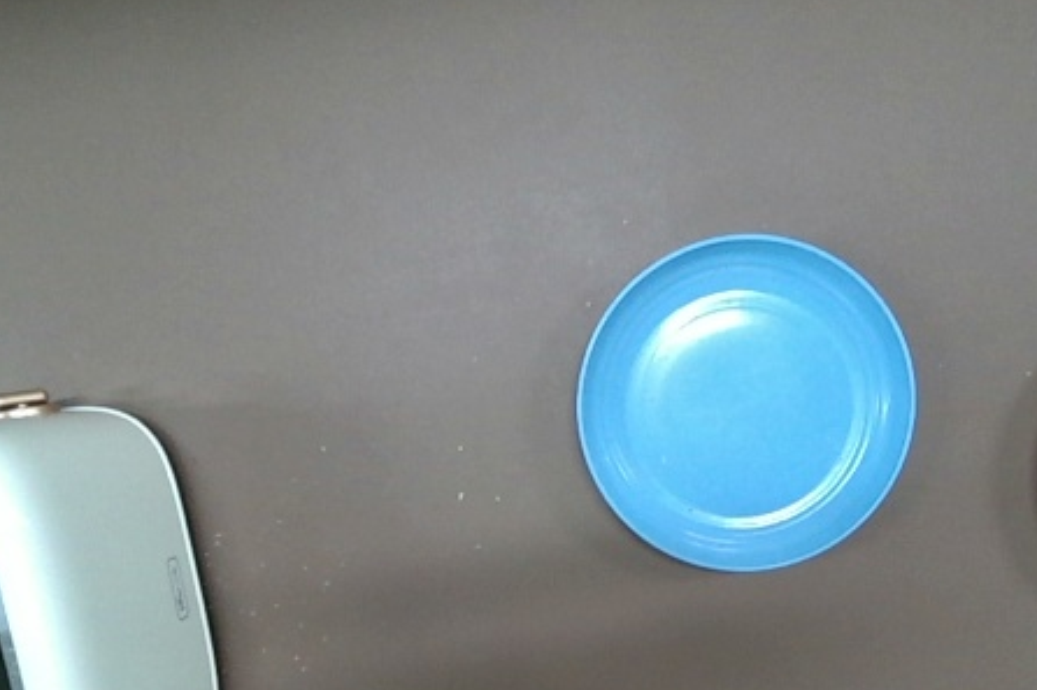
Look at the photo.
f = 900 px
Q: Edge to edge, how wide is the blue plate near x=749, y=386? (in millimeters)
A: 197
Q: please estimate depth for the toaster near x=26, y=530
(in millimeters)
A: 412
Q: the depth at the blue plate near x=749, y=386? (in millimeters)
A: 543
